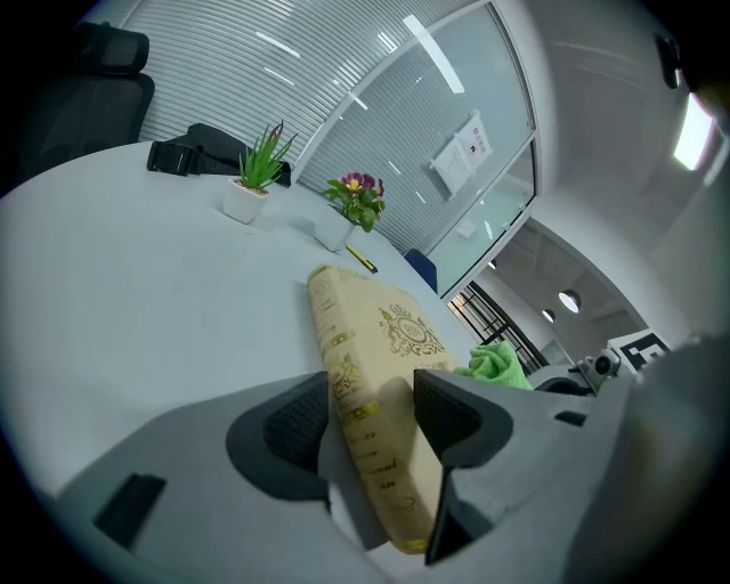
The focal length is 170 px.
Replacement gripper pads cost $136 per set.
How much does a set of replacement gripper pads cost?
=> A set of replacement gripper pads costs $136.
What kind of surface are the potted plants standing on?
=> A white tabletop
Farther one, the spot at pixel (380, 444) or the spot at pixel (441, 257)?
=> the spot at pixel (441, 257)
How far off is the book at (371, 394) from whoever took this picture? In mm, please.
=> about 87 millimeters
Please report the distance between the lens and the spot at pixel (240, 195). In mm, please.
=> about 168 millimeters
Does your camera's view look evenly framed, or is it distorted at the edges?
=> It has strong fisheye distortion, with dark, blurry corners.
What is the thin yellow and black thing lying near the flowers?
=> A pen or a utility knife
